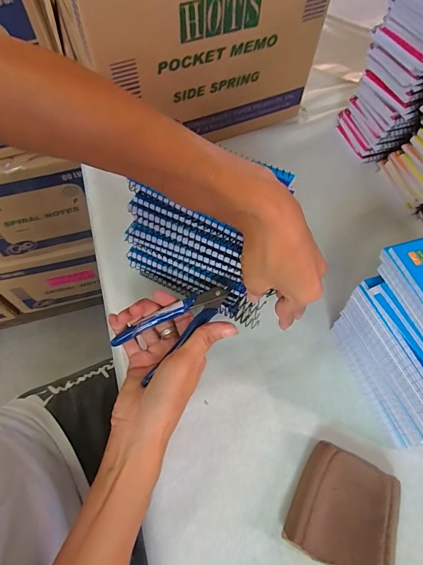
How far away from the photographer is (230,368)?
15.42 inches

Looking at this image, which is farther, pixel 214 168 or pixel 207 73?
pixel 207 73

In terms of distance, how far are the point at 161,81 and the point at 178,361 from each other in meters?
0.349

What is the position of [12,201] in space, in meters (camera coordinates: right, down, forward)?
(-0.429, -0.174, 0.750)

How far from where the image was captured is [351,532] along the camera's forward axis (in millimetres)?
313

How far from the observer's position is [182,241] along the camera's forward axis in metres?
0.343

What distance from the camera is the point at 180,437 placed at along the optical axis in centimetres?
35.8

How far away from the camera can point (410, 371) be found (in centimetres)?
30.3

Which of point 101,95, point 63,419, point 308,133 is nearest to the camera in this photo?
point 101,95

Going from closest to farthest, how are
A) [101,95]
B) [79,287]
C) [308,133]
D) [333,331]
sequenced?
[101,95] < [333,331] < [308,133] < [79,287]

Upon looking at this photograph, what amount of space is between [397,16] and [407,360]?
1.300 ft

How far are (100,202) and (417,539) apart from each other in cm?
50.1

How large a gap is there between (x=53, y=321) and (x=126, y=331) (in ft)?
3.678

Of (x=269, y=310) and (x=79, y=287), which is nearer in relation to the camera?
(x=269, y=310)

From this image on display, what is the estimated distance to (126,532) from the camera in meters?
0.271

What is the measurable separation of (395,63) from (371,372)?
14.87 inches

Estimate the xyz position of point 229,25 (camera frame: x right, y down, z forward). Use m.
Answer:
(0.021, -0.300, 0.419)

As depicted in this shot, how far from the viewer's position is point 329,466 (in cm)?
33.2

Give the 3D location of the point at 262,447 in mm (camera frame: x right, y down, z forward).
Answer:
(50, 163, 357)

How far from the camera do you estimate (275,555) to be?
0.313 metres

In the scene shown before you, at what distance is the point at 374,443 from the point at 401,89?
42.2 centimetres

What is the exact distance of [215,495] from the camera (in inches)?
13.21

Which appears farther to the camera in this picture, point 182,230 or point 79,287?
point 79,287
